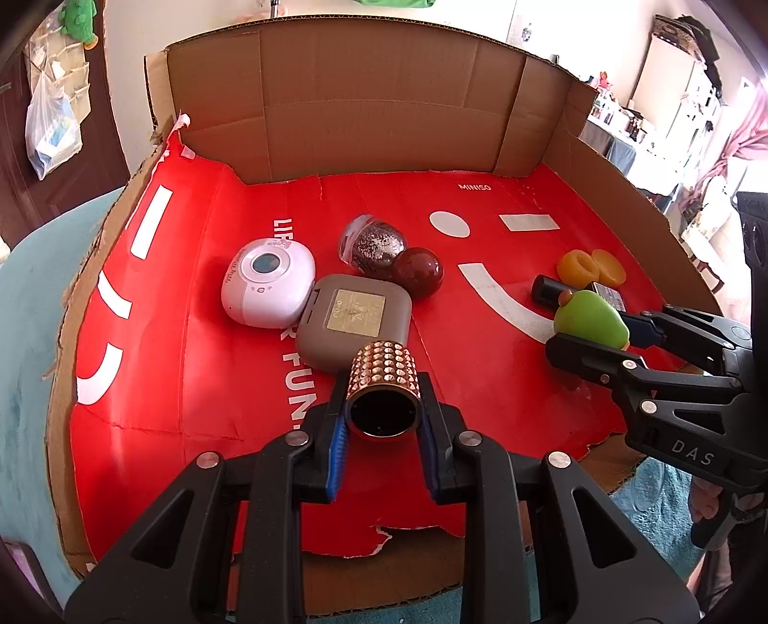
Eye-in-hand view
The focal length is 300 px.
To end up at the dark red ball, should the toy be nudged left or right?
left
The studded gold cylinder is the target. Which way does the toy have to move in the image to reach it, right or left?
left
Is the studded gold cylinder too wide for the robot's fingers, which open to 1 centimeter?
yes
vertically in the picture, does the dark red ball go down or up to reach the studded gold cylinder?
down
